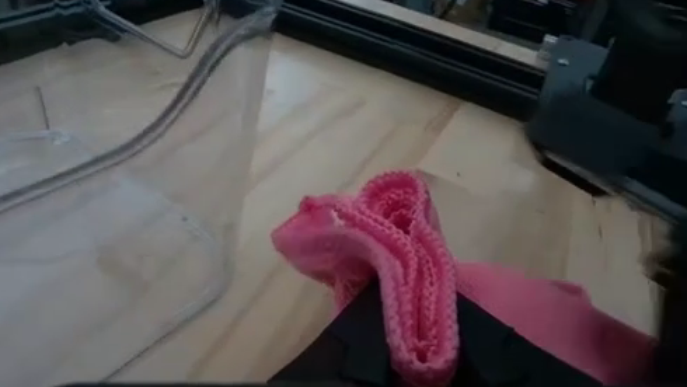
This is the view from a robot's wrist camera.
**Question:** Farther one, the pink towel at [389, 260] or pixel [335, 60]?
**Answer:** Pixel [335, 60]

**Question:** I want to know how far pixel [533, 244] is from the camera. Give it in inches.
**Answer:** 9.0 in

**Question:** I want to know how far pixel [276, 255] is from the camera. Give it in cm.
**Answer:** 19.4 cm

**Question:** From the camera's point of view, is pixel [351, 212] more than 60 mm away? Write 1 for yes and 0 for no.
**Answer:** 1

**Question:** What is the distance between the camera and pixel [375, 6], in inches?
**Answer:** 19.5 in

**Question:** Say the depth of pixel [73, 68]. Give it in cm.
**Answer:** 29.2 cm

